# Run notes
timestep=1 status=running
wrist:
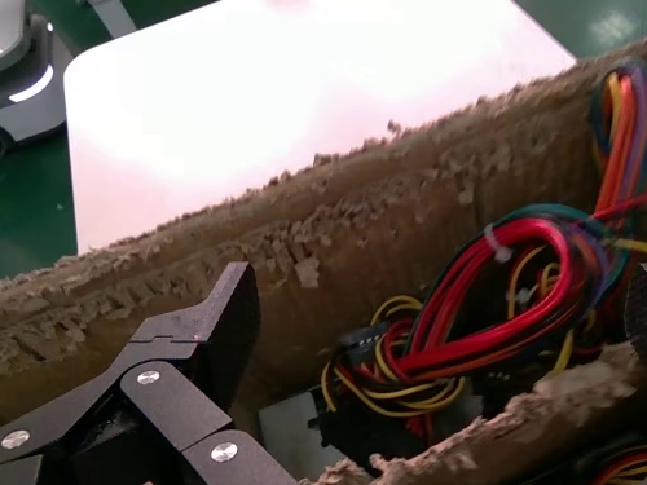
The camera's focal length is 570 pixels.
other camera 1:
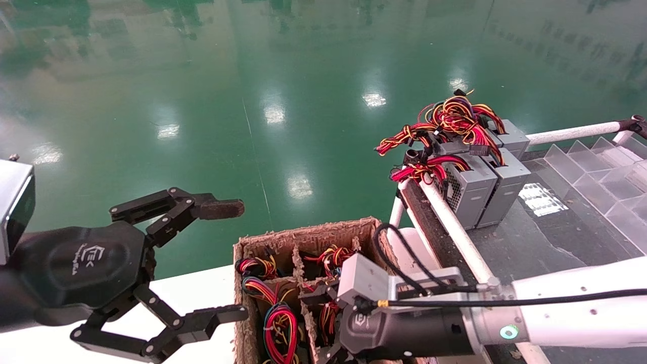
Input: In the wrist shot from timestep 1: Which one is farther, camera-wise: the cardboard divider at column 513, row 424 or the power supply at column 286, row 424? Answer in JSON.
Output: {"estimate": "power supply"}
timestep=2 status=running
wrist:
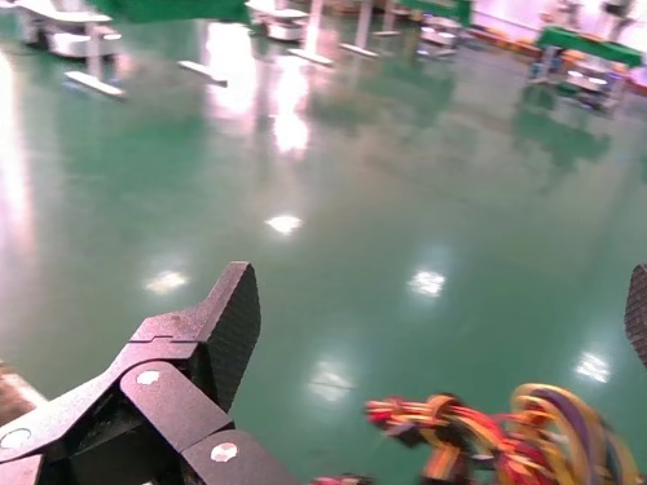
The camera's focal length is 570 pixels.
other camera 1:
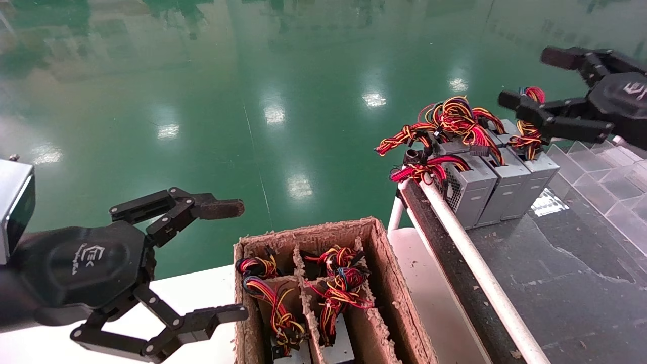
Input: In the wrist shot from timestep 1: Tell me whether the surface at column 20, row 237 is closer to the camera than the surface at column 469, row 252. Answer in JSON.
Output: {"estimate": false}
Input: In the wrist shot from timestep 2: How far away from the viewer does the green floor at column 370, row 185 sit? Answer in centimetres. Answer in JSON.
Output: {"estimate_cm": 273.8}
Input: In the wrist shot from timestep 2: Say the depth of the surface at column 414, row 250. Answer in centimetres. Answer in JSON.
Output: {"estimate_cm": 228.9}
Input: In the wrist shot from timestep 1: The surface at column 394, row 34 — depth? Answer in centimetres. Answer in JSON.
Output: {"estimate_cm": 69.7}
